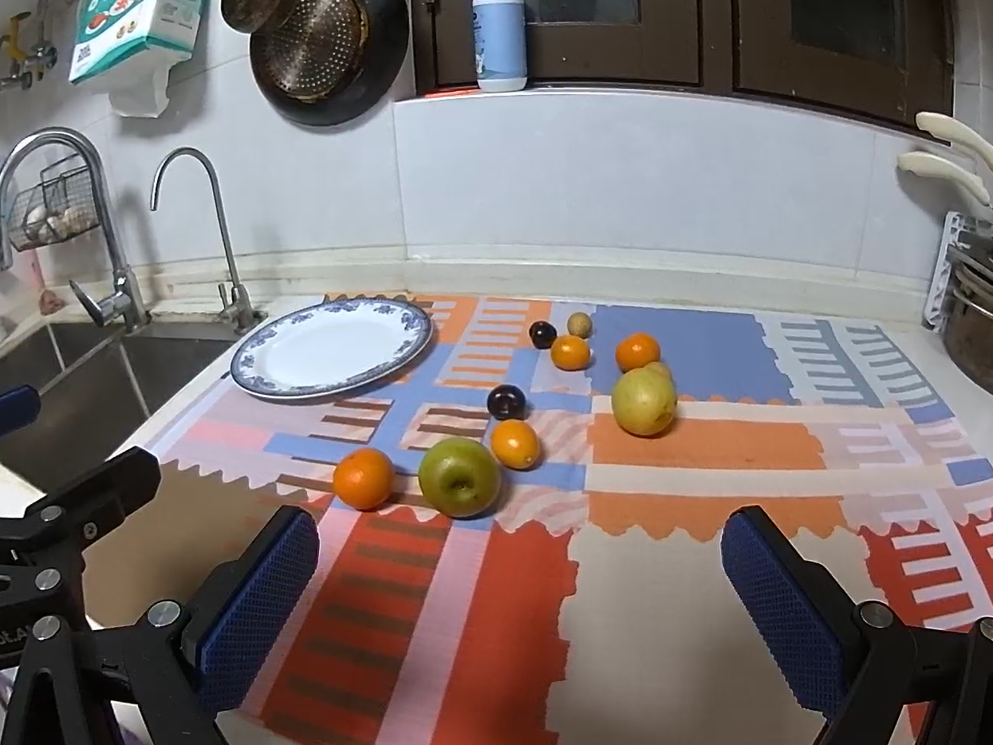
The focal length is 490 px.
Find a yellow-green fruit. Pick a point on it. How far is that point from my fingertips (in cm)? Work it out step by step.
Where the fingertips would meet: at (524, 497), depth ≈ 12.9 cm
Yellow-green fruit: at (643, 398), depth ≈ 34.3 cm
Ahead = object depth - fingertip depth = 34.3 - 12.9 = 21.4 cm
Right of the fingertips ≈ 8.6 cm
Down from the fingertips ≈ -1.1 cm
Total distance = √(ahead² + right² + down²) = √(21.4² + 8.6² + (-1.1)²) = 23.1 cm
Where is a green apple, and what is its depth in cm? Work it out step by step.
Location: (462, 477)
Opposite edges: (430, 448), (488, 506)
Size in pixels = √((488 - 430)² + (506 - 448)²) = 82 px
Physical size ≈ 4.9 cm
Depth = focal length × physical size / size in pixels = 490 × 4.9 / 82 = 29.3 cm
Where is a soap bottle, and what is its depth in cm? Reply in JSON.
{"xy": [497, 5], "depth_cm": 44.9}
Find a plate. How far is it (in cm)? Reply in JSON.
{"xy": [342, 344], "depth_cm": 50.3}
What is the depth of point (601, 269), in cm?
57.4
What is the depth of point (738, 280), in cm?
54.8
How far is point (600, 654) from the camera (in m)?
0.210
